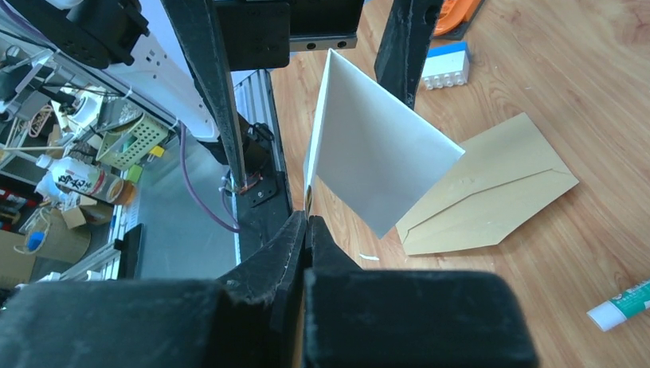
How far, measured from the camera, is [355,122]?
14.9 centimetres

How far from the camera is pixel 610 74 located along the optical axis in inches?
16.72

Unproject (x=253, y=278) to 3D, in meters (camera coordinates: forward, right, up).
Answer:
(0.079, -0.017, -0.022)

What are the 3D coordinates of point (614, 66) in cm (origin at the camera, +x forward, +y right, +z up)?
(42.6, 36.3, 14.7)

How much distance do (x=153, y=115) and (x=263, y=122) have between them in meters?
0.345

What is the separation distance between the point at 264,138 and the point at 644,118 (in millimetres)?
601

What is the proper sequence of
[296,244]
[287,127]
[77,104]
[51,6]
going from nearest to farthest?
[296,244]
[51,6]
[287,127]
[77,104]

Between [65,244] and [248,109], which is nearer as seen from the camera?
[248,109]

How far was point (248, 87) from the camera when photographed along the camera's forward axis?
88.1 centimetres

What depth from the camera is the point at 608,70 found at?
42.8 centimetres

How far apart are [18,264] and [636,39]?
13.492 ft

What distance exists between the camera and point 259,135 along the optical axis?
2.424 feet

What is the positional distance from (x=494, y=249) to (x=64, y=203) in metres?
3.324

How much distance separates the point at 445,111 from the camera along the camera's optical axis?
53.1cm

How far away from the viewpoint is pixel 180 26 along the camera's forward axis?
0.485 ft

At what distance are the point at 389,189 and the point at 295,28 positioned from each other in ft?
0.382

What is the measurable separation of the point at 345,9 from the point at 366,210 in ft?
0.388

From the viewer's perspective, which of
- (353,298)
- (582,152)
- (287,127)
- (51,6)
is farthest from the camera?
(287,127)

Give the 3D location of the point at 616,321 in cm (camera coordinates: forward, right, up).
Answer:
(31.7, 26.9, -12.7)

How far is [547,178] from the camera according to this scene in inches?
16.22

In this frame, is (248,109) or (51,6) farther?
(248,109)

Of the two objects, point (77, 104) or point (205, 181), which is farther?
point (77, 104)

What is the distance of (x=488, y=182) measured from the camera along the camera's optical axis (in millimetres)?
448
